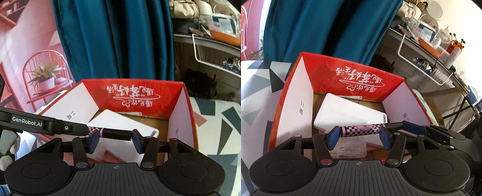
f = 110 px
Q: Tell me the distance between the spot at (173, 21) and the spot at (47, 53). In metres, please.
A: 0.891
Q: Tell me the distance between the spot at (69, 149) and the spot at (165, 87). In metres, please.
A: 0.243
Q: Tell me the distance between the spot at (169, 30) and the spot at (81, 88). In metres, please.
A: 0.409
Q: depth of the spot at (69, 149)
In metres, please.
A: 0.085
